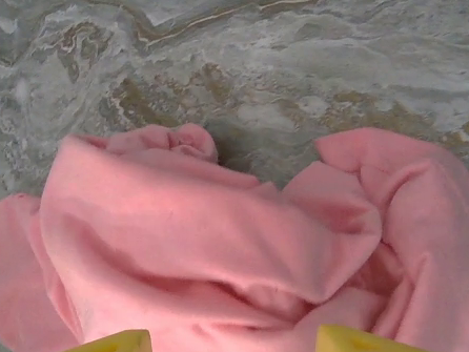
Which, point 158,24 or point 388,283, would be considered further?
point 158,24

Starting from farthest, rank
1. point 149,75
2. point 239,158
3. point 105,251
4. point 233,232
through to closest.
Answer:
point 149,75, point 239,158, point 105,251, point 233,232

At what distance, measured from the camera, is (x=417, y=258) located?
0.182 meters

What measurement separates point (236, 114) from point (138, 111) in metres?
0.077

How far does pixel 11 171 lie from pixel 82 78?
0.099m

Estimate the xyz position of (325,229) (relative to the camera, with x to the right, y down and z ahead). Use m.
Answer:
(0.038, 0.023, 0.173)

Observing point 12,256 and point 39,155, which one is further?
point 39,155

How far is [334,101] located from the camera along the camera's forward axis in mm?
240

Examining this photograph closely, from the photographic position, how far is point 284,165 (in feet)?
0.806

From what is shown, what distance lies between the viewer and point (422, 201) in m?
0.189

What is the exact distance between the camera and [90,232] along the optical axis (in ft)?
0.616

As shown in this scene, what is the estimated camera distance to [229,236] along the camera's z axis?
0.160m

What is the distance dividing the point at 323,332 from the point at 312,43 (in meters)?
0.202

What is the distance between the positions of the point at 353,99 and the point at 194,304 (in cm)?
14.7

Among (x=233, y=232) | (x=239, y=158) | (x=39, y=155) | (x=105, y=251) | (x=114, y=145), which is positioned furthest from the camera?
(x=39, y=155)

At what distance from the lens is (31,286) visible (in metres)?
0.287

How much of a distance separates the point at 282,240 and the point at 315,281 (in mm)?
21

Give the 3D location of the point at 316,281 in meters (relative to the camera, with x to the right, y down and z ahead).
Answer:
(0.033, 0.042, 0.161)

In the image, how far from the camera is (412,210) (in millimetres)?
190

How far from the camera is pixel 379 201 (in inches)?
7.87

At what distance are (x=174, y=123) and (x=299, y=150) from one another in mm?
89

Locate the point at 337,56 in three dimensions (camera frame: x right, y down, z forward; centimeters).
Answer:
(6.0, -7.0, 24.4)

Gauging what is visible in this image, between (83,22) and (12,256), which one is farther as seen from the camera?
(83,22)
